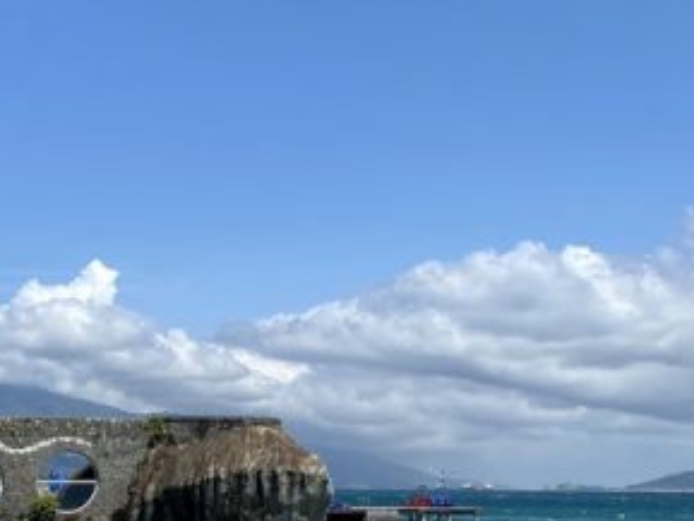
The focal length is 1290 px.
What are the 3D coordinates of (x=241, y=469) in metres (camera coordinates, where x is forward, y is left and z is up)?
(49.05, 4.07, -8.05)

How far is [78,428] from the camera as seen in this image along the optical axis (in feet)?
161

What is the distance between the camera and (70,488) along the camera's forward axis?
2107 inches

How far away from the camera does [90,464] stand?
50.5 meters

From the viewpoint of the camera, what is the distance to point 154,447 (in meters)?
50.4

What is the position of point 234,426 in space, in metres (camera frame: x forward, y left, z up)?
(51.49, 4.56, -6.69)

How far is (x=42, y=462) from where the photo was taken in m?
47.6

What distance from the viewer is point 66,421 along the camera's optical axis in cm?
4925

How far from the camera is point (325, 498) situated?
5079cm

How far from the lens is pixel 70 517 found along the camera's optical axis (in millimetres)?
48586

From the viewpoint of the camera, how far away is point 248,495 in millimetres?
48938
